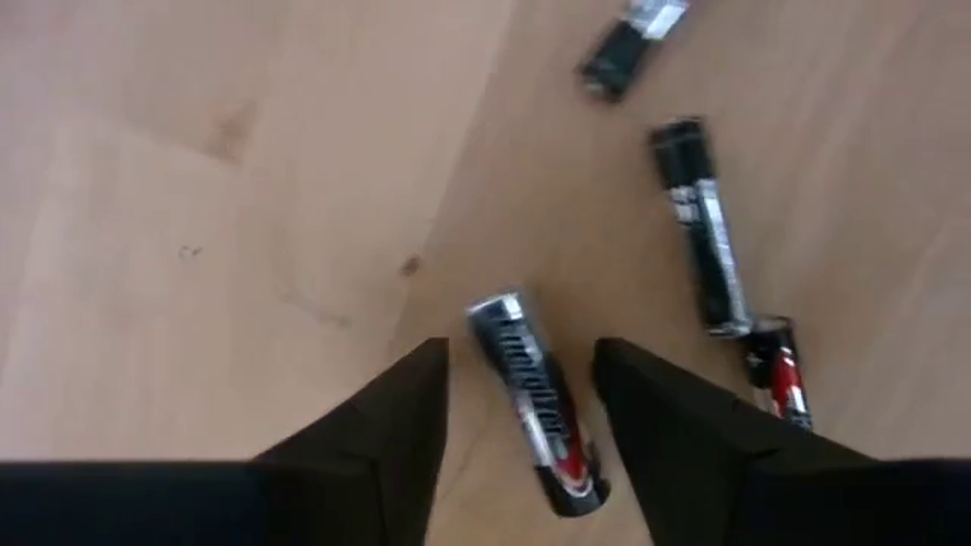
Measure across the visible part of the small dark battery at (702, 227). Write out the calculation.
True size: about 4.1 cm
Edges: (673, 122), (734, 336)
Size in the image = sqrt((734 - 673)^2 + (336 - 122)^2) = 223 px
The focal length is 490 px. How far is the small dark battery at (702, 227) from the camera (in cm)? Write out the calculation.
Distance = focal length * true size / size in the image = 490 * 4.1 / 223 = 9.0 cm
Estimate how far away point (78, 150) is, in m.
0.105
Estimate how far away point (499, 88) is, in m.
0.094
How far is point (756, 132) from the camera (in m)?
0.090
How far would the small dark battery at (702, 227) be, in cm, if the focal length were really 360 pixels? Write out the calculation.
Distance = focal length * true size / size in the image = 360 * 4.1 / 223 = 6.6 cm
